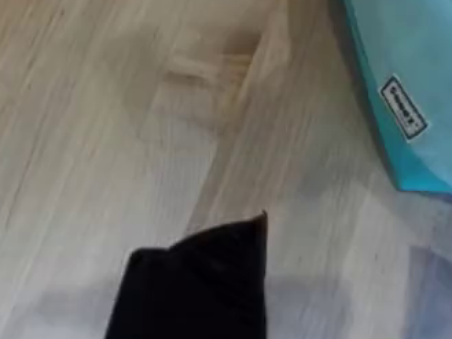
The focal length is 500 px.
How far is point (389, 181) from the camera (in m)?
0.305
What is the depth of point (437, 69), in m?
0.254
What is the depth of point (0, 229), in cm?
27.7
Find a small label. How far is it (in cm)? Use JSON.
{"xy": [410, 121], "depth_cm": 27.2}
